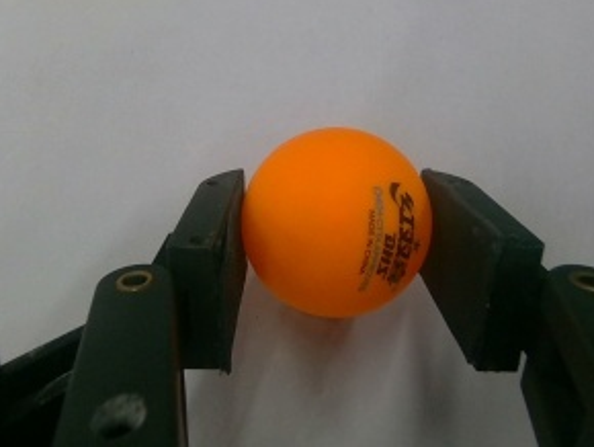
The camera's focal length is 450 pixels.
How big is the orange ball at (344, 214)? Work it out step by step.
True size ~ 3.5 cm
Opposite edges: (270, 289), (402, 157)
Size in the image = sqrt((402 - 270)**2 + (289 - 157)**2) = 187 px
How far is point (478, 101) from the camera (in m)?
0.157
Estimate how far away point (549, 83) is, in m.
0.165
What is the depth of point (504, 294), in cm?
7.3
